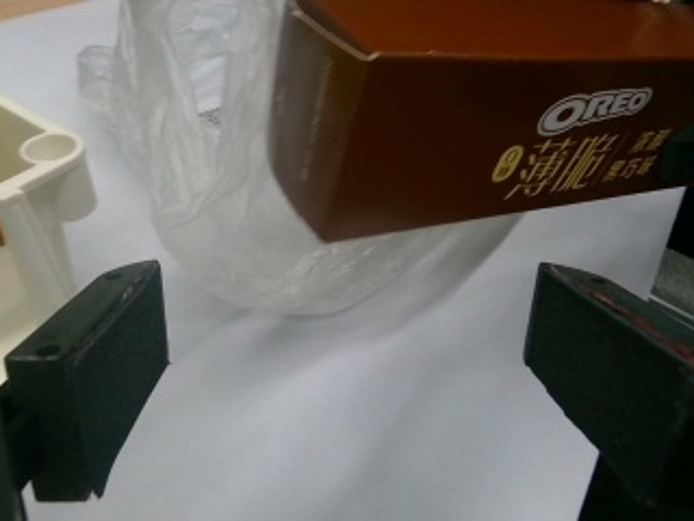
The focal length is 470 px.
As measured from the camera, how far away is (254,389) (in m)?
0.186

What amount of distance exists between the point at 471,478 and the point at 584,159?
118 mm

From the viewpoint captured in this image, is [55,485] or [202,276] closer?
[55,485]

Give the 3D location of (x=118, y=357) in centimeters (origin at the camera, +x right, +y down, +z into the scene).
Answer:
(-3.8, 1.6, 7.5)

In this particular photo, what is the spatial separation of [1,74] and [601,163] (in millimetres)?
368

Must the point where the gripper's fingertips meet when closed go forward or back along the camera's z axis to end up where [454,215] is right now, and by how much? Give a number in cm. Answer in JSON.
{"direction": "forward", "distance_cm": 3.2}

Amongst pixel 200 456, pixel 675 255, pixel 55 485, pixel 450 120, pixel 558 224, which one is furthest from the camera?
pixel 675 255

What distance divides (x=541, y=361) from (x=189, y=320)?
0.149 meters

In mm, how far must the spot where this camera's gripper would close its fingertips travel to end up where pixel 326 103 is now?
46

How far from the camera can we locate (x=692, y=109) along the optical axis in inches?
6.46

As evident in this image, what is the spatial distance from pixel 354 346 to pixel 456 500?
0.070 m

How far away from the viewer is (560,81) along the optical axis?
0.128 meters

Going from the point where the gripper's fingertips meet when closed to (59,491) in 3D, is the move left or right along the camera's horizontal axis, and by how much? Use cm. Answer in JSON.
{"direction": "left", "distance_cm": 4.1}

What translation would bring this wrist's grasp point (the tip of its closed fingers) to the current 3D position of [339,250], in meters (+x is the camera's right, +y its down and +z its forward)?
(-0.003, -0.013, 0.123)

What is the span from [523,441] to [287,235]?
0.135m

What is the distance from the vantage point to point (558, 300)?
0.092 meters

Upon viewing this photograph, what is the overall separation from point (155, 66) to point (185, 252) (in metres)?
0.092

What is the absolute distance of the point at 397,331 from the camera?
0.219m

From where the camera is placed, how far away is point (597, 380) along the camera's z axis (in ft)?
0.273

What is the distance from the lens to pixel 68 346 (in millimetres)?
63

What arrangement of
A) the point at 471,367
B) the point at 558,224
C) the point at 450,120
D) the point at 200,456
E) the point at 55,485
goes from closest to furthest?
the point at 55,485 < the point at 450,120 < the point at 200,456 < the point at 471,367 < the point at 558,224

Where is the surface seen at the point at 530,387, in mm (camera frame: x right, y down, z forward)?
(78, 55, 211)

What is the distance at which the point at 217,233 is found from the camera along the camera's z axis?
0.227m

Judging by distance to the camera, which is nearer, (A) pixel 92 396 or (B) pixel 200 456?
(A) pixel 92 396

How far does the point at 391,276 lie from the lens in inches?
9.48

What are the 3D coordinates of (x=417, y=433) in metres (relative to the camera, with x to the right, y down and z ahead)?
(0.027, 0.067, 0.186)

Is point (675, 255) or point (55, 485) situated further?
point (675, 255)
